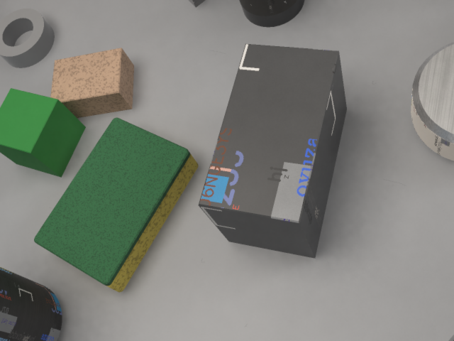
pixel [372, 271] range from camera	39.2 cm
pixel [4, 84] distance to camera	54.5 cm
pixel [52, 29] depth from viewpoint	55.4 cm
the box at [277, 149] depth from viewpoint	35.8 cm
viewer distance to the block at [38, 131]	45.0 cm
